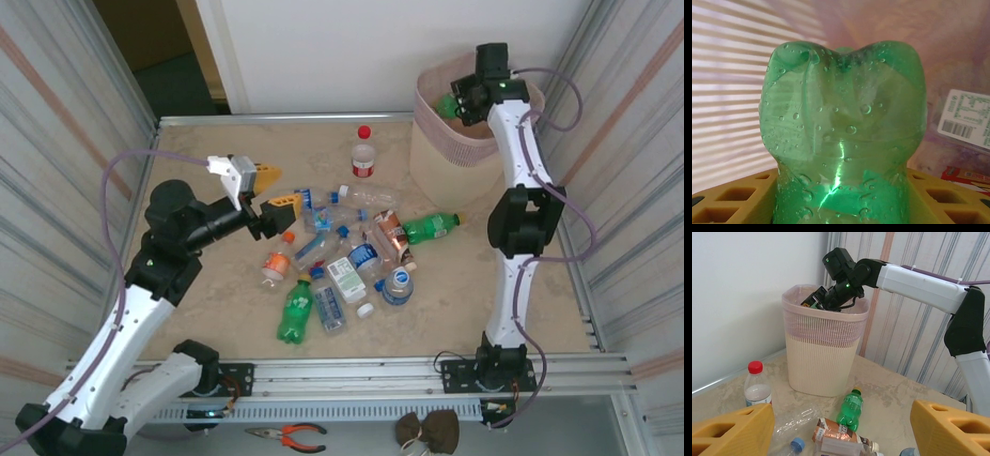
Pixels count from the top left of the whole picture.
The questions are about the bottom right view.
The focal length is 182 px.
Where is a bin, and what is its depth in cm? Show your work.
Pixel: (820, 358)
Opposite edges: (785, 332), (855, 351)
Span in the image = √((855 − 785)² + (351 − 332)²) = 73 px
Physical span ≈ 21.0 cm
Distance from the camera = focal length × physical span ÷ span in the image = 182 × 21.0 ÷ 73 = 52.4 cm
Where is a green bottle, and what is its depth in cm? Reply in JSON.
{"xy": [850, 408], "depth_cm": 50.6}
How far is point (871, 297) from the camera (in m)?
0.819
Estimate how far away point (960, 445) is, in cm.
5.6
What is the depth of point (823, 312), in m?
0.447
